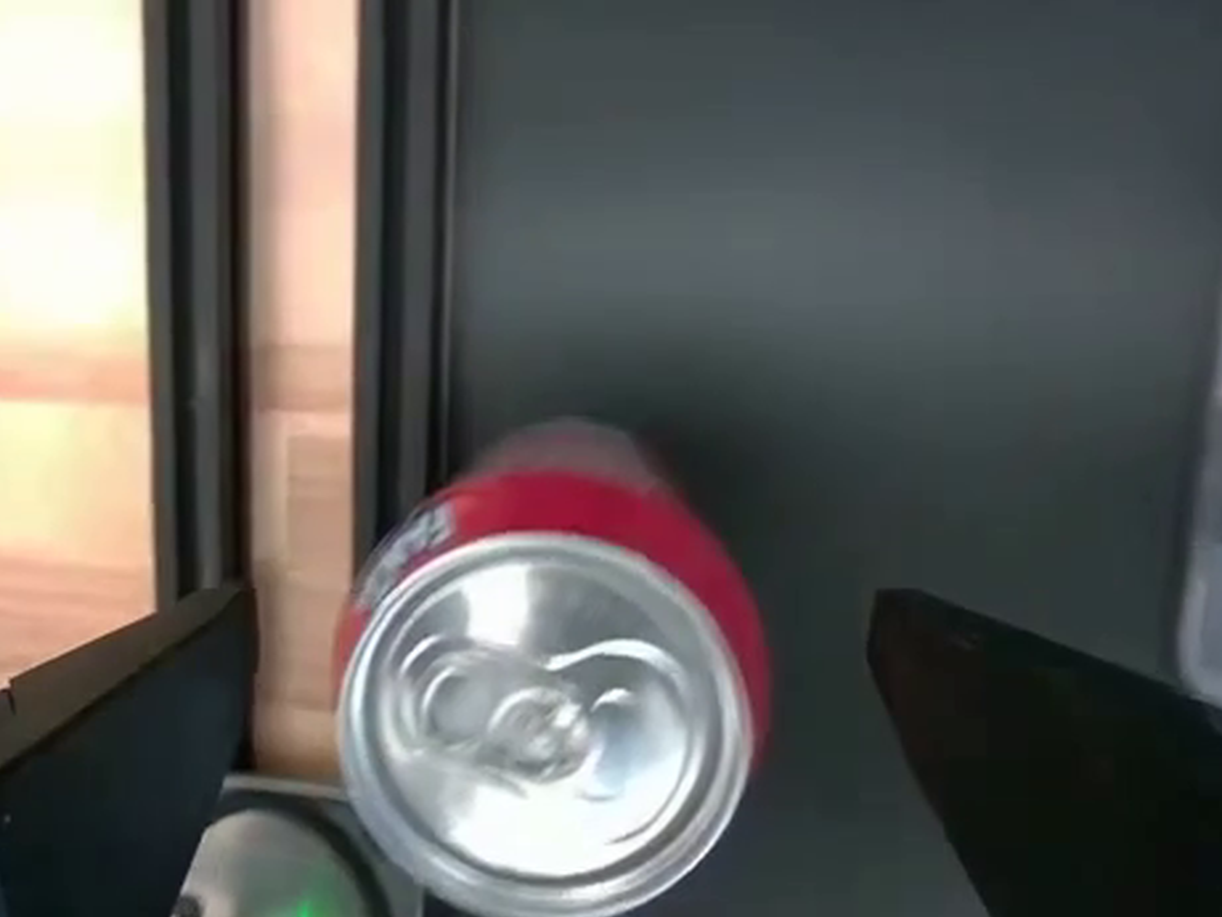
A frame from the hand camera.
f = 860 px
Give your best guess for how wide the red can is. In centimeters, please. Around 6.2 centimeters.
